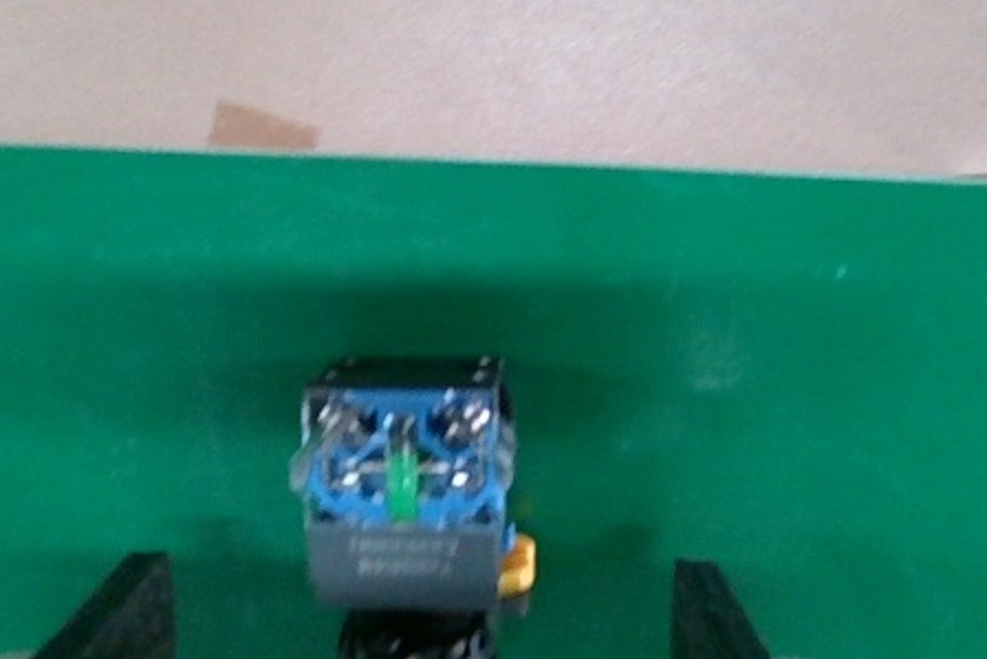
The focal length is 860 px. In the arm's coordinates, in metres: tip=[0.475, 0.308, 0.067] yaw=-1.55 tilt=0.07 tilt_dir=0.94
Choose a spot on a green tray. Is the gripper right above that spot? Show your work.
Green tray: at (893, 400)
Where the gripper would land: (430, 580)
Error right in the image ~ 0.090 m
Error up in the image ~ 0.034 m
Image right, in the arm's axes = (cos(yaw), sin(yaw)) = (cos(-1.55), sin(-1.55)) = (0.021, -1.000)
Image up, in the arm's axes = (-sin(yaw), cos(yaw)) = (1.000, 0.021)
Move = error right * image right + error up * image up = 0.090 * (0.021, -1.000) + 0.034 * (1.000, 0.021) = (0.036, -0.089) m
New position = tip + move = (0.475, 0.308) + (0.036, -0.089) = (0.511, 0.219) m
Distance to move = sqrt(0.036**2 + (-0.089)**2) = 0.096 m
Lined up (within 0.02 m)? 0.096 >= 0.02, so no
